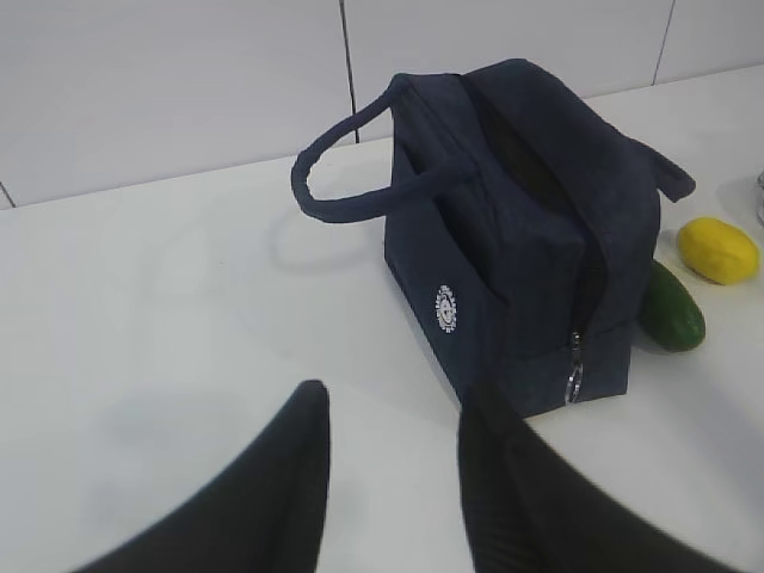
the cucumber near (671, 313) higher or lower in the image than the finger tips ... higher
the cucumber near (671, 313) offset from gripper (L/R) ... 0.22 metres right
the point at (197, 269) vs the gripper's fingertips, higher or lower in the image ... higher
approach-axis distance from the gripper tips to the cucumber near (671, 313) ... 0.32 metres
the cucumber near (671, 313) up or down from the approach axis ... down
